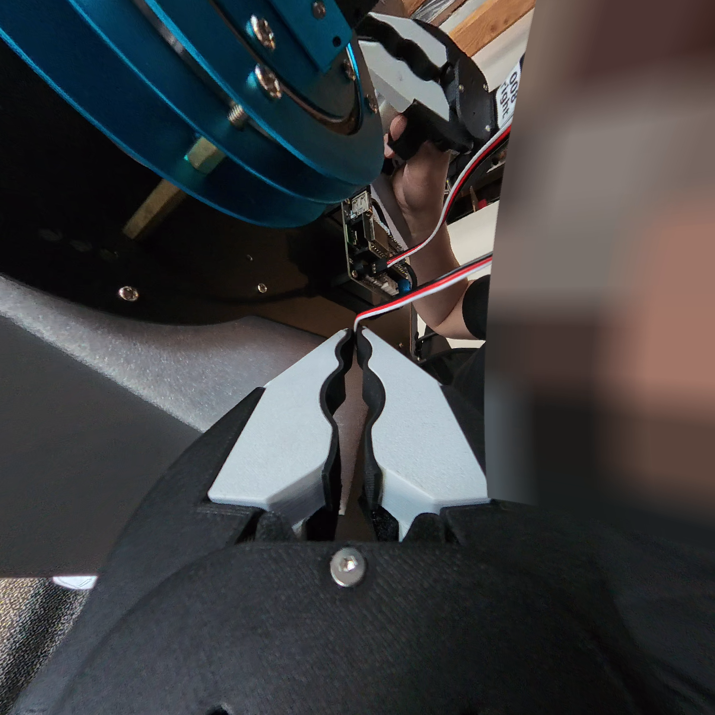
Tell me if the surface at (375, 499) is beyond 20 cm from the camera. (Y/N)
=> N
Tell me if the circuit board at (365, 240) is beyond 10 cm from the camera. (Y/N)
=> Y
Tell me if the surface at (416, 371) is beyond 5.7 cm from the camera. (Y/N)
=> Y
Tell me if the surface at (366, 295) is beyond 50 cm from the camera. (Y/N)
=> N
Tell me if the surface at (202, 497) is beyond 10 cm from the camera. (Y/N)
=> N
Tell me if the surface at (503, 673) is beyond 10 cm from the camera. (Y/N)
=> N
